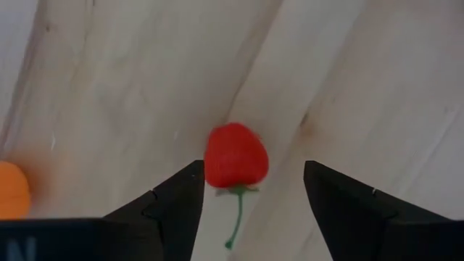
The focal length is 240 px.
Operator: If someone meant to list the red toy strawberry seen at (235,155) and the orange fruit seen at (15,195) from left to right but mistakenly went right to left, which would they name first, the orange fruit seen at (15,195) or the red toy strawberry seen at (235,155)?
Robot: the red toy strawberry
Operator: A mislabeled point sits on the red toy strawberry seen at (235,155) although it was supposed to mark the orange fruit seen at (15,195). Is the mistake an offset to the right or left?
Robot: right
